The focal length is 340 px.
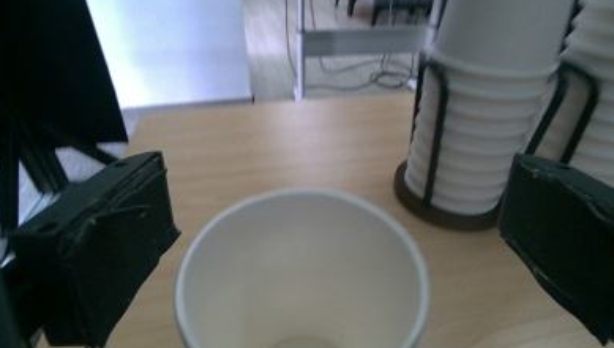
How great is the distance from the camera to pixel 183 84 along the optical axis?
6.020 ft

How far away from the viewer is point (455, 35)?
22.9 cm

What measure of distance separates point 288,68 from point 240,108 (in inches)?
79.52

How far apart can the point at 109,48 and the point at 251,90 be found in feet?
2.500

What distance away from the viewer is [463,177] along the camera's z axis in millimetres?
267

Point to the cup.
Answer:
(303, 280)

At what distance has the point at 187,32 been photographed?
1689mm

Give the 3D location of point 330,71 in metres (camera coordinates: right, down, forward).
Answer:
(0.165, -0.707, 2.368)

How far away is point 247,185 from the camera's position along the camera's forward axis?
33.7cm

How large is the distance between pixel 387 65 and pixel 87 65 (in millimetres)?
1995

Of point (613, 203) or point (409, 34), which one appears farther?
point (409, 34)

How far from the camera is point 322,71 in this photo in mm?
2365

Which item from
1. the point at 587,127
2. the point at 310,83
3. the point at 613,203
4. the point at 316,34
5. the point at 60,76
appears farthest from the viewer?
the point at 310,83

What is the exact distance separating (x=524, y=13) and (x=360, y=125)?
247mm

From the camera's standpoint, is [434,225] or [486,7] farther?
[434,225]

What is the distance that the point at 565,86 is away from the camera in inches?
8.98

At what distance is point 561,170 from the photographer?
6.9 cm

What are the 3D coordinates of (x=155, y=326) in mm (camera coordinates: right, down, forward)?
(-97, 97, 220)
